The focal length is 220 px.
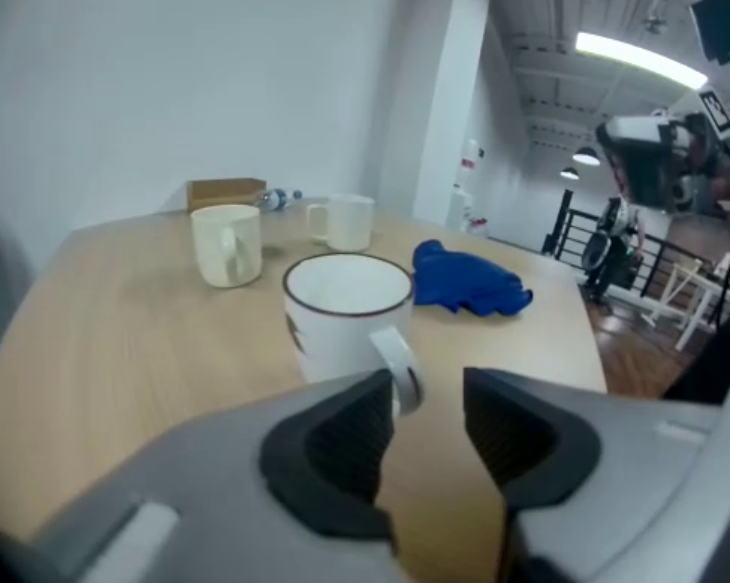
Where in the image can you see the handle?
[397, 366]

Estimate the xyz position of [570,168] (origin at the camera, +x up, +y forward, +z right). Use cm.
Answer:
(238.8, 284.9, 397.8)

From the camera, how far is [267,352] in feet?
0.69

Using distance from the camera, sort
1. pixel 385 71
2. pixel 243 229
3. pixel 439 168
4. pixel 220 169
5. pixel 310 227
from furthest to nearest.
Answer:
pixel 439 168 > pixel 385 71 > pixel 220 169 > pixel 310 227 > pixel 243 229

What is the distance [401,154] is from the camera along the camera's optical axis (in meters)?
1.01

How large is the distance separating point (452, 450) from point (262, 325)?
20.8cm

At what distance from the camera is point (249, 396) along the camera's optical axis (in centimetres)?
16.7

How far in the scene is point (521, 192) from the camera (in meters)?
3.70

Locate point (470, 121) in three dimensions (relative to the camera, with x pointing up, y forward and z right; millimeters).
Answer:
(1585, 1580, 925)

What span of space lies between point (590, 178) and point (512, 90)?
101.31 inches

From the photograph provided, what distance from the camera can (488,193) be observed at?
2718 mm

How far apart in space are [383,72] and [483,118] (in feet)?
5.50

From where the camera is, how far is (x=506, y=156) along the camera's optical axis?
107.09 inches

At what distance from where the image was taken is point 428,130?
891 millimetres

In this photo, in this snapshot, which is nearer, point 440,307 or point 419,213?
point 440,307

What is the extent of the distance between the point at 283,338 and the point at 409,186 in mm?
1048

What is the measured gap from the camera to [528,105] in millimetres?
2474

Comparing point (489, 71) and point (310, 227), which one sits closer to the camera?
point (310, 227)
